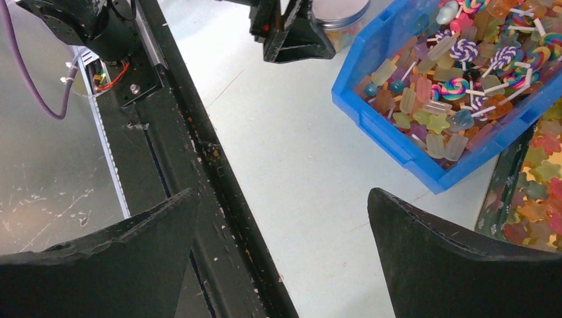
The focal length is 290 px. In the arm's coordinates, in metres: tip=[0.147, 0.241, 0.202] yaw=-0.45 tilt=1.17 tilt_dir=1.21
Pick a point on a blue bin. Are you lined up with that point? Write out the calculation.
Blue bin: pixel (387, 33)
Going straight down, the gripper lands at: (320, 219)
Error right in the picture ~ 0.082 m
Error up in the picture ~ 0.164 m
Picture right, in the arm's axes = (cos(yaw), sin(yaw)) = (cos(-0.45), sin(-0.45)) = (0.900, -0.435)
Picture up, in the arm's axes = (-sin(yaw), cos(yaw)) = (0.435, 0.900)
Move = error right * picture right + error up * picture up = 0.082 * (0.900, -0.435) + 0.164 * (0.435, 0.900) = (0.145, 0.112) m
New position = tip + move = (0.147, 0.241) + (0.145, 0.112) = (0.292, 0.353) m
Distance to move = sqrt(0.145**2 + 0.112**2) = 0.183 m
Lined up (within 0.02 m)? 0.183 >= 0.02, so no
